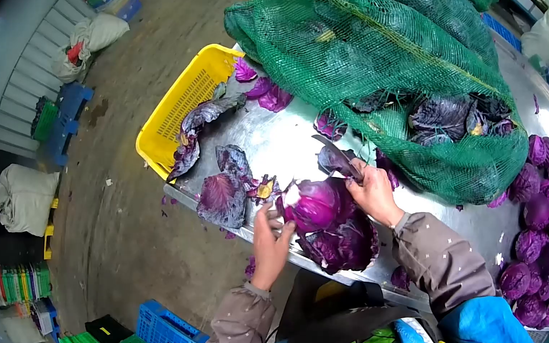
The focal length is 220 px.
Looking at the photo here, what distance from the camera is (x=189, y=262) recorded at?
1.293 metres

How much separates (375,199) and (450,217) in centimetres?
29.0

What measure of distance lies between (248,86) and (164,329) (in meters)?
1.575

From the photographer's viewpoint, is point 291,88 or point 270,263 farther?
point 291,88

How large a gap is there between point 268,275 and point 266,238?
0.063 m

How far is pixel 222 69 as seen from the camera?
1.079 metres

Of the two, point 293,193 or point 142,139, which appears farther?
point 142,139

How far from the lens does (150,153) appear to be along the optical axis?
87.0 centimetres

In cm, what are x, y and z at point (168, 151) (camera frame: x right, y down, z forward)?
(-50.0, -9.6, 95.1)

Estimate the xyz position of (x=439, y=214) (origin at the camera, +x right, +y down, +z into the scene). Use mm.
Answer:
(392, 97, 410)

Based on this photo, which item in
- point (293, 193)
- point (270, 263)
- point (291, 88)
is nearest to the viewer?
point (270, 263)

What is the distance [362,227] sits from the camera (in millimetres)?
405

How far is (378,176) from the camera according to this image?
0.313 m

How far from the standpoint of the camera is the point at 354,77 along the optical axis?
39.9 centimetres

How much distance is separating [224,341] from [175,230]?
4.045 feet

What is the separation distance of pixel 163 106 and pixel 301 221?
82.3 cm

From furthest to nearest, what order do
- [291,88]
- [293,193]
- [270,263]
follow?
[291,88] > [293,193] > [270,263]

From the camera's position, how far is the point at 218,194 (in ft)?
1.589

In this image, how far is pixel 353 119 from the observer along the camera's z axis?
0.395 meters

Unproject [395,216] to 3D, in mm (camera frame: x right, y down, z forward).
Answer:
(183, 68, 293)

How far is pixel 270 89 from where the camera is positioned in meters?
0.518

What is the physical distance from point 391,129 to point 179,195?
52.8 cm
